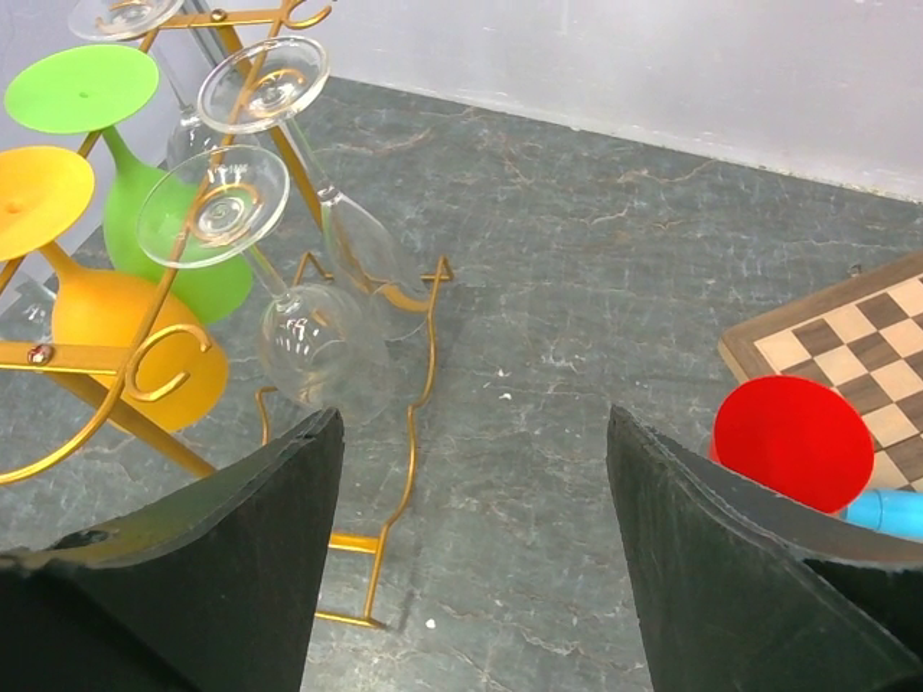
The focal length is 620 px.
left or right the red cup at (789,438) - right
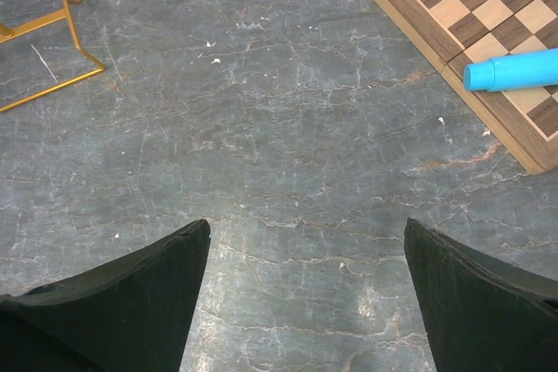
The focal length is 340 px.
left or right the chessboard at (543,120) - right
